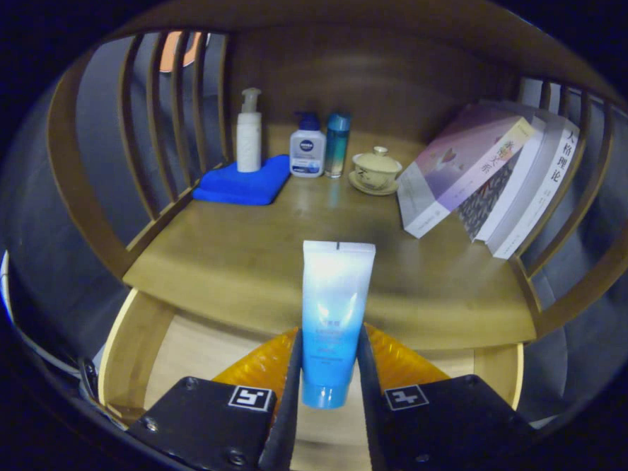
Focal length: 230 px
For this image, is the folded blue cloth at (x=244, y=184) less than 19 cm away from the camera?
No.
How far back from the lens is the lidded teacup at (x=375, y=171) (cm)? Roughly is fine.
32 cm.
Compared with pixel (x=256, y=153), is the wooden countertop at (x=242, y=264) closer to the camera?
Yes.
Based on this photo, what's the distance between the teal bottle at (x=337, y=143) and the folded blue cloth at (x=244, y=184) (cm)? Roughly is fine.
17 cm or so.
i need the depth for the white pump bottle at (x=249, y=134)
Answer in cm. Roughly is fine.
34 cm from the camera.
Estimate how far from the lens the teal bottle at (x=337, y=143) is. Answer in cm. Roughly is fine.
Looks like 35 cm.
